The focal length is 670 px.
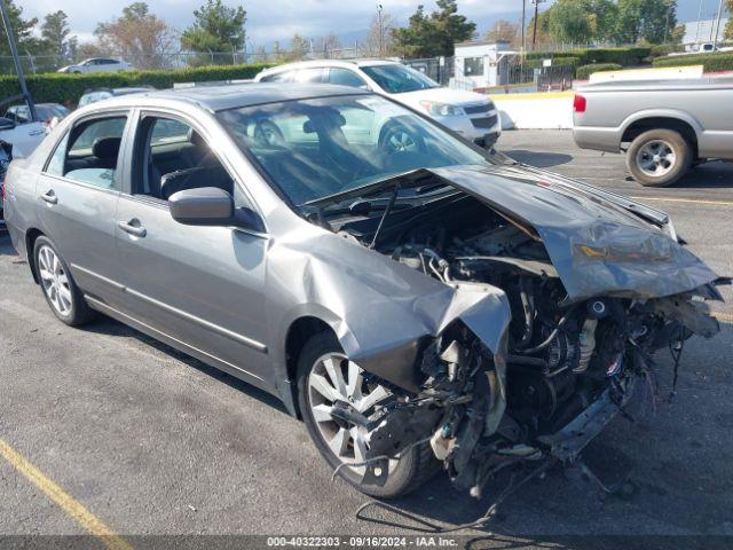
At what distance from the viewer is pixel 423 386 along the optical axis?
2672 mm

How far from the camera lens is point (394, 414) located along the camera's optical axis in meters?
2.71

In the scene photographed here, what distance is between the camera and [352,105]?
4.33 metres

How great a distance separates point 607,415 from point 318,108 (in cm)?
246

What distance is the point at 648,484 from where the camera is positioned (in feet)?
10.1

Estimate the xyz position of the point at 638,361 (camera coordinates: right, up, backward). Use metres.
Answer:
(1.22, -0.39, -2.98)

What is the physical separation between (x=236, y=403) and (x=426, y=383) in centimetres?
176

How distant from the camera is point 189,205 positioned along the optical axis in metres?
3.25

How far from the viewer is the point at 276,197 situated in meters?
3.35

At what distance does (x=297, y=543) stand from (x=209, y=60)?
3807cm

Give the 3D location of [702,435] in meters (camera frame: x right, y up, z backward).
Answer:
(1.72, -0.82, -3.41)

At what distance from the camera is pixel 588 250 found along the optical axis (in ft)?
9.14

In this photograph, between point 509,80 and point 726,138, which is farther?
point 509,80

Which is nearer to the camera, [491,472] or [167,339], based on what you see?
[491,472]

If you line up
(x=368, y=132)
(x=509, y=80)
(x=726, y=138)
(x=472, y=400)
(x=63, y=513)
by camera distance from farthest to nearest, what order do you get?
(x=509, y=80) → (x=726, y=138) → (x=368, y=132) → (x=63, y=513) → (x=472, y=400)

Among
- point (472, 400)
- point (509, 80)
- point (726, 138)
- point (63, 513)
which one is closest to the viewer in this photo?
point (472, 400)

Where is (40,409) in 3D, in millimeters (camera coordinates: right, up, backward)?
(-2029, -838, -4160)

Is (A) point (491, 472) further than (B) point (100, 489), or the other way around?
(B) point (100, 489)

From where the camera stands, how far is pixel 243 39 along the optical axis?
5122 centimetres

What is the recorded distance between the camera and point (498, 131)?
12367mm

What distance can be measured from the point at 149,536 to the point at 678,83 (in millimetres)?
8543

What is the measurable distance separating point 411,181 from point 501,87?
96.6 ft

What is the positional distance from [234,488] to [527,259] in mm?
1783
